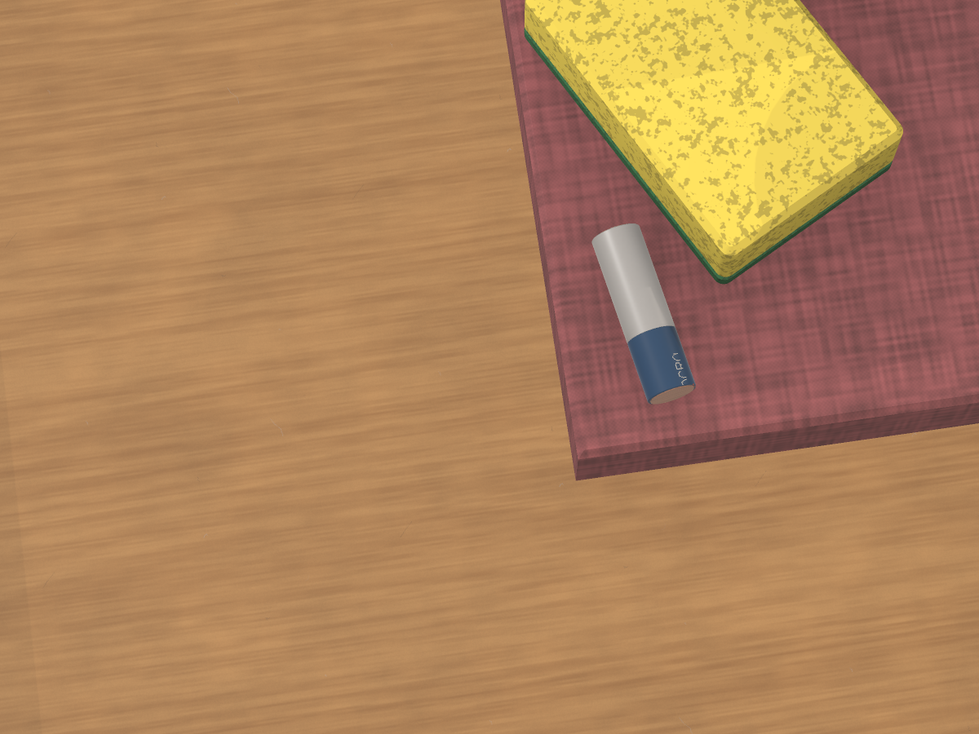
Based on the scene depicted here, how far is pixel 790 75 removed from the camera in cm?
86.4

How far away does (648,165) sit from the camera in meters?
0.86

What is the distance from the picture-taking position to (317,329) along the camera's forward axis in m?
1.76

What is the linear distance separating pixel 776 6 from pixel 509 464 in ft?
2.91

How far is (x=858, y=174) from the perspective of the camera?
866 millimetres

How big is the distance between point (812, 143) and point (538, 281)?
0.91 m

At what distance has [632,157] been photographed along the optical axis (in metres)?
0.88

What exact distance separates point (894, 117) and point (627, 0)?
0.268 ft

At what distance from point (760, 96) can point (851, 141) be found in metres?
0.03

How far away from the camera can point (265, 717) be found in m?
1.70

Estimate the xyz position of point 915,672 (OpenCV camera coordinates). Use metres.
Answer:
(0.236, 0.169, 1.707)

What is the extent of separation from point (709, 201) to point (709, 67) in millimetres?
40

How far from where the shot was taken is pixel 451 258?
1772 mm

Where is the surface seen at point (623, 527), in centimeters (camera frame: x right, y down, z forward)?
(7.5, 9.0, 173.0)

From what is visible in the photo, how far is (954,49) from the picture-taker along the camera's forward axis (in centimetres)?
89.8

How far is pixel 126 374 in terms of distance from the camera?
1.75 m

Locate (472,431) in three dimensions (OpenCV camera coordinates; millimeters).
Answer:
(-9, 36, 1745)

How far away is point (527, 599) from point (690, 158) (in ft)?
2.89
